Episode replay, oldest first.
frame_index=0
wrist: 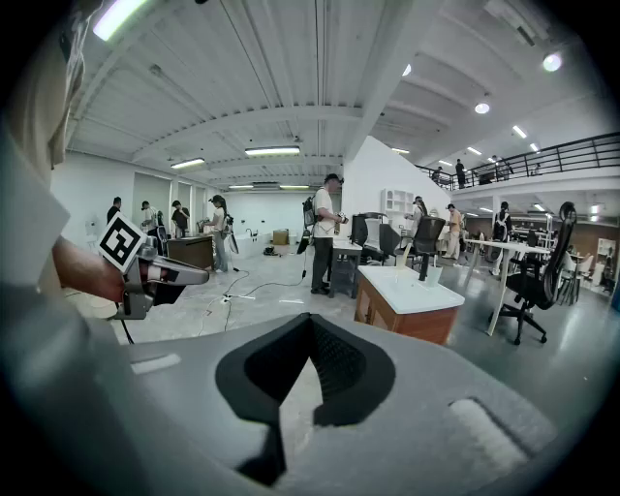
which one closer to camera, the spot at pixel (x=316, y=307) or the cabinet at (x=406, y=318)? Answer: the cabinet at (x=406, y=318)
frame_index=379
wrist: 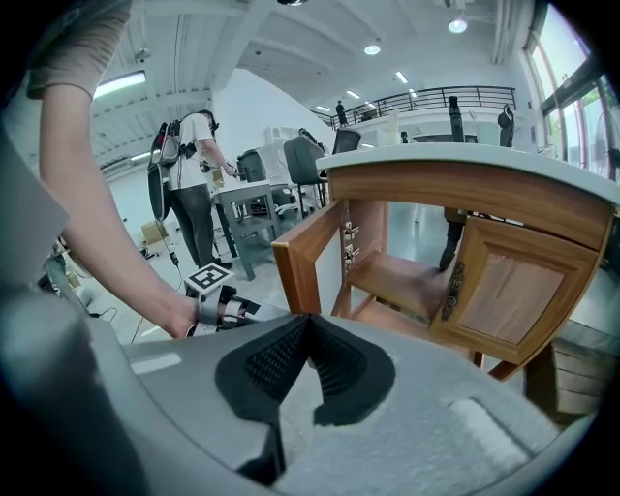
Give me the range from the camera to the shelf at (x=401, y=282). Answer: 0.39 m
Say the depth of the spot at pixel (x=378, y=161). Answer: 0.22 m
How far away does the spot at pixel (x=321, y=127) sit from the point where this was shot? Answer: 3.95 m
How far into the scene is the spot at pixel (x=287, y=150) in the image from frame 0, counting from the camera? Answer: 2.53 m
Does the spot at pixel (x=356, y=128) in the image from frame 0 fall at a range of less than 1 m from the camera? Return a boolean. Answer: false
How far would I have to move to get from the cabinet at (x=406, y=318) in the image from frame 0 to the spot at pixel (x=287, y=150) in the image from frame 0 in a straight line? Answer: 3.04 m
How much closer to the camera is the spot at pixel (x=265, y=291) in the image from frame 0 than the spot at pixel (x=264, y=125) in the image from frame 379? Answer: 0.57 m
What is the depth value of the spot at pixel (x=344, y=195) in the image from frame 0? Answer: 3.25 m
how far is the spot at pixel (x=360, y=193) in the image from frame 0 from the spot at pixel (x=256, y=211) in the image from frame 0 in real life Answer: 3.59 m
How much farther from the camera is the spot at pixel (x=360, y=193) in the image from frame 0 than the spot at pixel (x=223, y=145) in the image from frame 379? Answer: 1.80 m
